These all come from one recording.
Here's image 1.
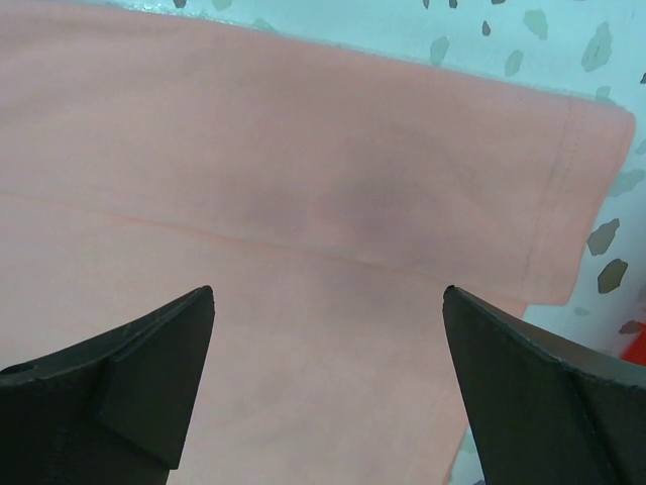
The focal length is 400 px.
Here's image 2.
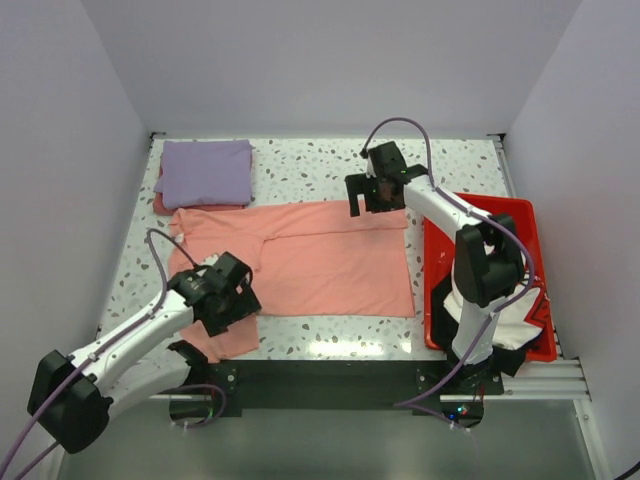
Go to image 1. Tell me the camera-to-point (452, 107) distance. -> ~19.2 centimetres.
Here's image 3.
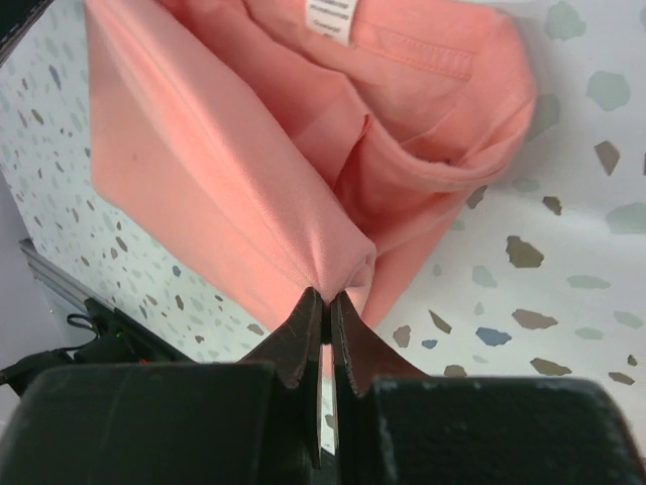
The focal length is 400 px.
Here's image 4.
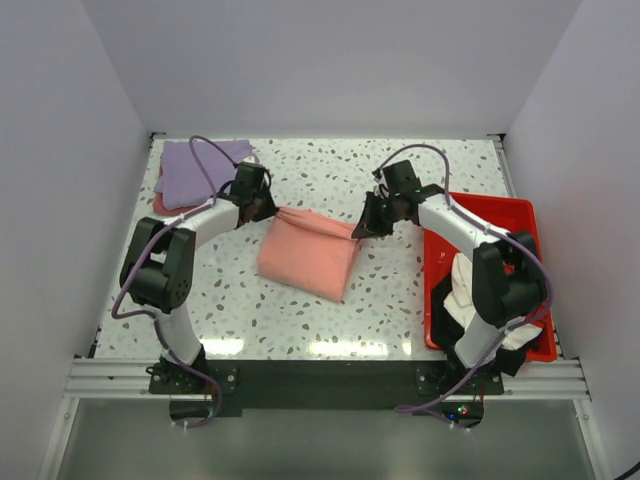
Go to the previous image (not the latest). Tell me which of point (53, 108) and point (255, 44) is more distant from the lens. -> Point (53, 108).
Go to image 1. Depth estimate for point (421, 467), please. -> ~26.7 centimetres.
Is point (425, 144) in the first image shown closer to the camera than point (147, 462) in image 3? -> No.
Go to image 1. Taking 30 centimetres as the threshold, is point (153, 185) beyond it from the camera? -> No.
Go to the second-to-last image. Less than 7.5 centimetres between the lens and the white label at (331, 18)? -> No.
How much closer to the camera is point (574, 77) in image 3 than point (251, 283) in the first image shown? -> 8.6 centimetres.
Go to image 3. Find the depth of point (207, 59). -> ~17.6 centimetres.
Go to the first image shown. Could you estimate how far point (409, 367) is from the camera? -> ~24.3 centimetres.
